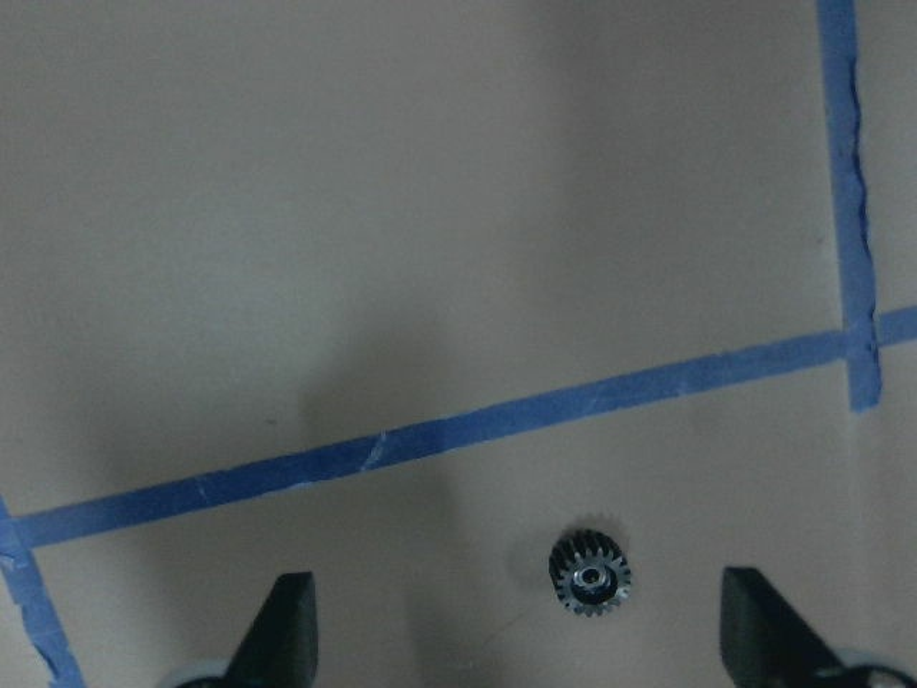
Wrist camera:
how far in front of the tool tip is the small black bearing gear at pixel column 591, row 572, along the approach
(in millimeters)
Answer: About 29 millimeters
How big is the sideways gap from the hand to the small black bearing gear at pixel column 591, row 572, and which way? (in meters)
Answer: 0.024 meters right
